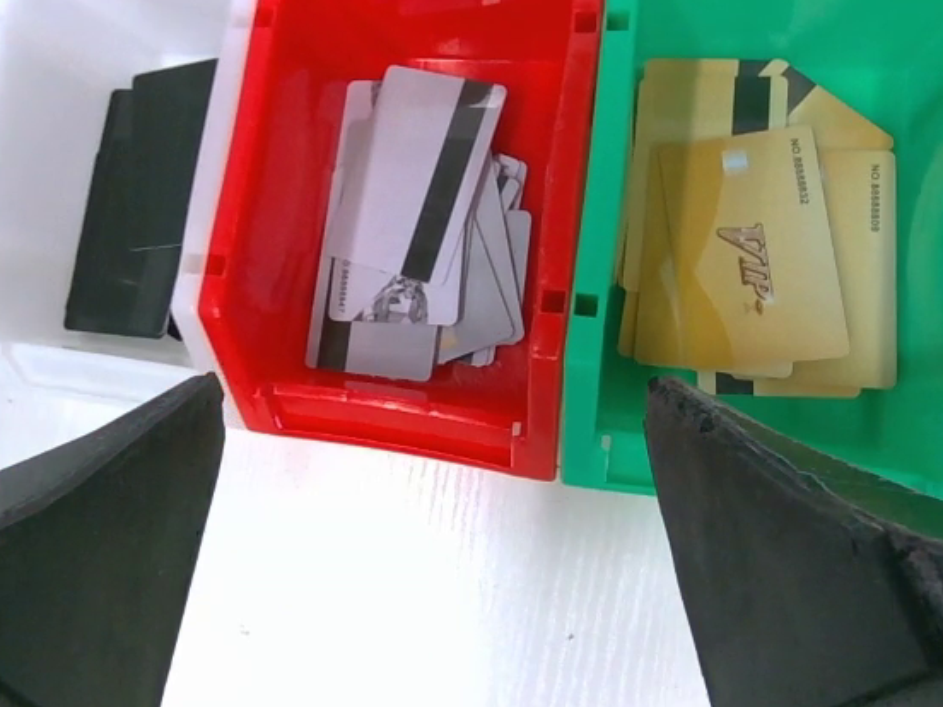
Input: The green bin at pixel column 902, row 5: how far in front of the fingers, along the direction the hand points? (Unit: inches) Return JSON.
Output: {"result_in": 5}
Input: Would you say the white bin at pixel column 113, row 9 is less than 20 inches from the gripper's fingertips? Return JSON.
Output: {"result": true}
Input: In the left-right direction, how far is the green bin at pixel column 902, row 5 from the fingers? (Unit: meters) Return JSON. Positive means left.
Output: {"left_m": -0.15}
